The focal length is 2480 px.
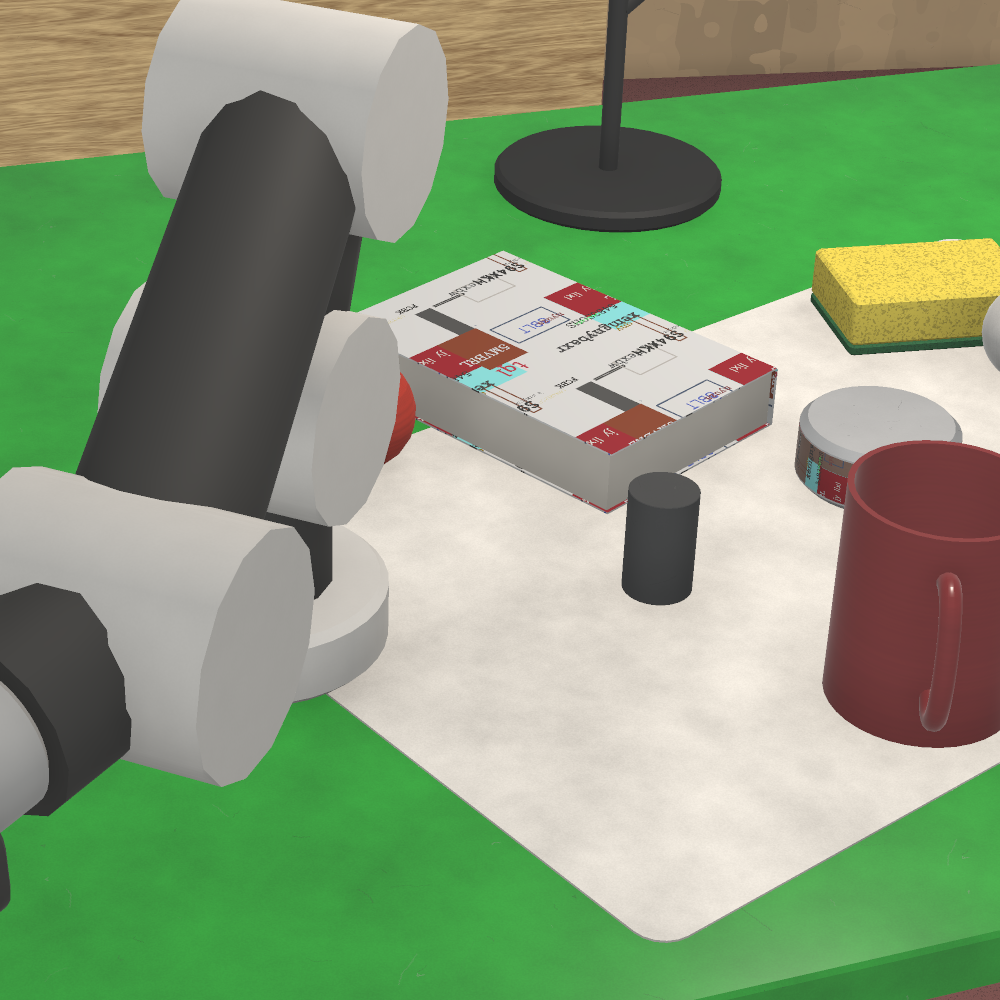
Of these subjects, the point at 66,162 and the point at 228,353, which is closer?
the point at 228,353

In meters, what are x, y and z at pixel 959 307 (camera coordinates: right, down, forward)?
(0.266, -0.111, 1.436)

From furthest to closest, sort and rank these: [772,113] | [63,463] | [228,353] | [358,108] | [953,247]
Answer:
[772,113] > [953,247] > [63,463] > [358,108] > [228,353]

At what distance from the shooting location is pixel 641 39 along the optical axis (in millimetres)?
3895

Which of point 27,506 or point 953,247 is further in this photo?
point 953,247

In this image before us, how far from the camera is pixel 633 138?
1.673 m

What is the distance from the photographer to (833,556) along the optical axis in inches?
49.09

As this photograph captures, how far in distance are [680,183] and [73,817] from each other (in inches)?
28.44

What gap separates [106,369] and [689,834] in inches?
12.58

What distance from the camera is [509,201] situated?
160.2 centimetres

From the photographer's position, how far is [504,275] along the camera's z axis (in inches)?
56.33

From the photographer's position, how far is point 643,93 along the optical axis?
12.708 ft

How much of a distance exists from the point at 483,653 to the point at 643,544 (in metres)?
0.095

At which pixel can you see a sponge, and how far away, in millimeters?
[907,294], 1430 millimeters

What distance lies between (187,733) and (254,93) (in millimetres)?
316

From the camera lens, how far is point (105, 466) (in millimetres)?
902

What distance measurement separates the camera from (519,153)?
1.644m

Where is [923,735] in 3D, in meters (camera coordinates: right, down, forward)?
(0.189, 0.105, 1.107)

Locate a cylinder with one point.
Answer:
[660,538]
